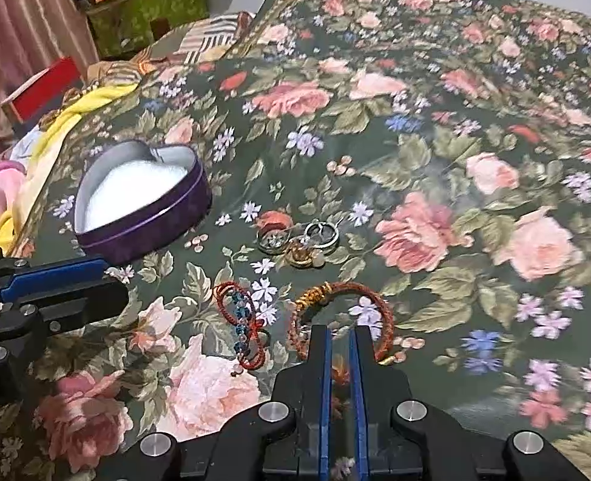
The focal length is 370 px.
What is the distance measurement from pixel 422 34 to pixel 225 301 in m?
0.535

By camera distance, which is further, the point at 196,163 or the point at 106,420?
the point at 196,163

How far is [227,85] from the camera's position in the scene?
0.332 meters

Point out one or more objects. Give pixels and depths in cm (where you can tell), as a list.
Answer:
- tin (142, 203): 23.8 cm
- beaded bracelet (242, 319)
- red-orange cord bracelet (351, 286)

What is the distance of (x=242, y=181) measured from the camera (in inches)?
10.42

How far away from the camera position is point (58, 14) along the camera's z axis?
1.288 m

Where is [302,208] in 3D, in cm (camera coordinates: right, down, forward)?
(0.4, -2.1, 23.8)

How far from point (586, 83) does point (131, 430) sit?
766mm

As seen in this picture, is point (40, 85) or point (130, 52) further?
point (130, 52)

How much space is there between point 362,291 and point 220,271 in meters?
0.084

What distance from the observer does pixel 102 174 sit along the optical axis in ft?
0.877

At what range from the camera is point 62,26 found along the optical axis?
1329mm

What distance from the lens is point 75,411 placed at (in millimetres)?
162

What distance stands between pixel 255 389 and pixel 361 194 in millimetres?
133

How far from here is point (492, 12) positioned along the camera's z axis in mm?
534

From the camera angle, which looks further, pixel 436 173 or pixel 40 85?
pixel 40 85

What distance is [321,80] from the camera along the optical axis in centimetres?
30.9

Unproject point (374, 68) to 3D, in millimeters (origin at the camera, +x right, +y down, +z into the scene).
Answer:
(72, -163, 323)
